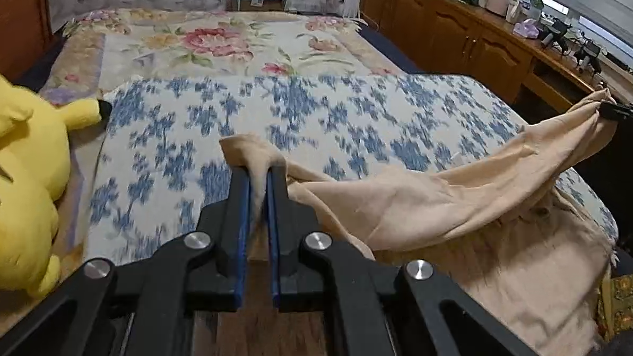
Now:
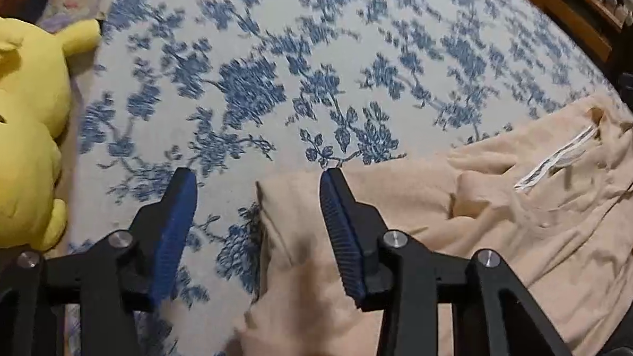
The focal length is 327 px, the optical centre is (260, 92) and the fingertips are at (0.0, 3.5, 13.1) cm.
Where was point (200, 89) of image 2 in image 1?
[184, 184]
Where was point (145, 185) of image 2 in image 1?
[141, 252]
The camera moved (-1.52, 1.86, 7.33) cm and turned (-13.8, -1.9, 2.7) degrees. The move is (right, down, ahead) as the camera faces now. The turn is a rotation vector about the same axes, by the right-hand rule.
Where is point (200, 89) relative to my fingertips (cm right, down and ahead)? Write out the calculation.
In image 1: (184, 184)
Lens distortion: too large to triangulate
Depth by eye ~ 23.2 cm
Right of the camera = (x - centre x) * depth / focal length = (200 - 260) * 23.2 / 327 = -4.3 cm
Down from the camera = (y - centre y) * depth / focal length = (89 - 92) * 23.2 / 327 = -0.2 cm
Offset = (right, down, depth) - fingertips = (-4.3, -0.2, 23.2) - (0.0, 3.5, 13.1) = (-4.3, -3.7, 10.1) cm
Would closing now pinch that exact spot? no
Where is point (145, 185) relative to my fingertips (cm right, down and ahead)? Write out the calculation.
In image 1: (141, 252)
Lens distortion: too large to triangulate
Depth by eye ~ 17.4 cm
Right of the camera ~ -6.6 cm
Down from the camera ~ 5.3 cm
Offset = (right, down, depth) - fingertips = (-6.6, 5.3, 17.4) - (0.0, 3.5, 13.1) = (-6.6, 1.8, 4.3) cm
Would closing now pinch that exact spot? no
